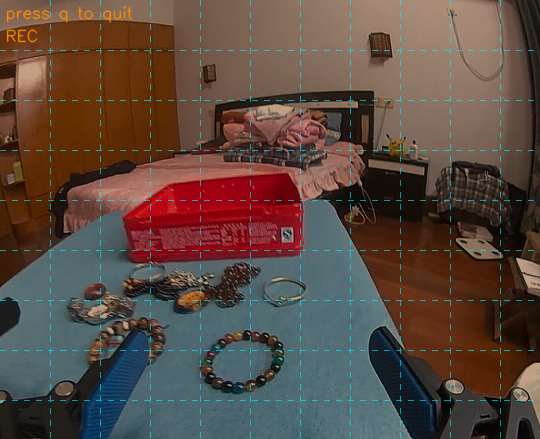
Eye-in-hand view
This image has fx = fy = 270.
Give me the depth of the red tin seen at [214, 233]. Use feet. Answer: 1.1
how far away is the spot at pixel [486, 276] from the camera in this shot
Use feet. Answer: 3.7
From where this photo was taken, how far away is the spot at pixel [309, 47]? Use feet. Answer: 7.7
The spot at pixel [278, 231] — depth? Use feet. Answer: 1.1
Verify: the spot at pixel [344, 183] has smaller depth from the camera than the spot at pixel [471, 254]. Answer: No
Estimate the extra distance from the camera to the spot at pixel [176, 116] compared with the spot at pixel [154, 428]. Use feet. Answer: 11.8
